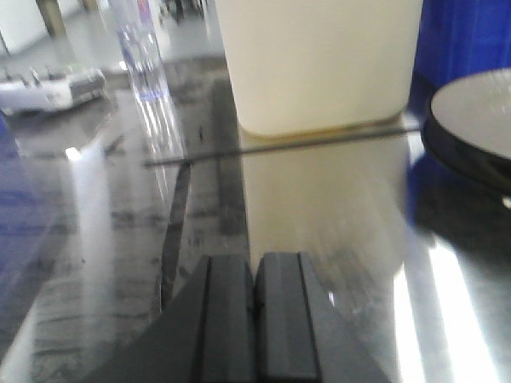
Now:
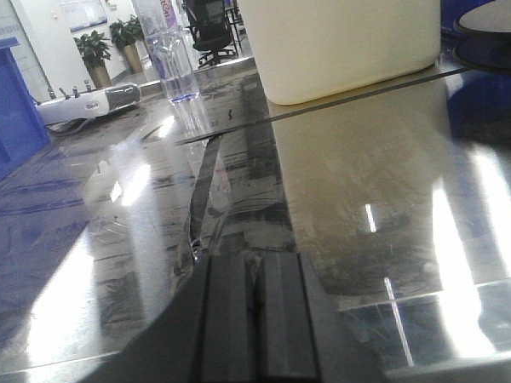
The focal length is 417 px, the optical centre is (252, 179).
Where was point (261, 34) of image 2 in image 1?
[242, 68]
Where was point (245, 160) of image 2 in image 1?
[216, 206]
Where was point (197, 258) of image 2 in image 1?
hidden
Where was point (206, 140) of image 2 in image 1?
[177, 168]
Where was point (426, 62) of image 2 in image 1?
[394, 115]
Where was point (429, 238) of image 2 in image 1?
[384, 349]
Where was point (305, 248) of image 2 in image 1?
hidden
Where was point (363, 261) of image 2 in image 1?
hidden
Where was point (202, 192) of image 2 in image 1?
[173, 244]
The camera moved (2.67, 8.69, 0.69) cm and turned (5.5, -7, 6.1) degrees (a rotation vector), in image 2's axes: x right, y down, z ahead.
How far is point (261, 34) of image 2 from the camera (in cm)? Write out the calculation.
In image 1: (242, 68)
Lens distortion: small
With the camera's turn undone = (242, 68) rotated by (-5.5, 7, -6.1) degrees = (283, 109)
Parallax in y = 109 − 34 = 75 px
Pixels from centre = 109 − 179 = -70 px
Depth = (focal length × move down − pixels from centre × move ahead) ÷ parallax = (417 × 8.69 − (-70) × 0.69) ÷ 75 = (3623.73 − (-48.3)) ÷ 75 = 3672.03 ÷ 75 = 49.0 cm
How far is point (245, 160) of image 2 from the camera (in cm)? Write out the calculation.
In image 1: (216, 206)
Lens distortion: small
With the camera's turn undone = (216, 206) rotated by (-5.5, 7, -6.1) degrees = (272, 247)
Parallax in y = 247 − 160 = 87 px
Pixels from centre = 247 − 179 = 68 px
Depth = (focal length × move down − pixels from centre × move ahead) ÷ parallax = (417 × 8.69 − 68 × 0.69) ÷ 87 = (3623.73 − 46.92) ÷ 87 = 3576.81 ÷ 87 = 41.1 cm
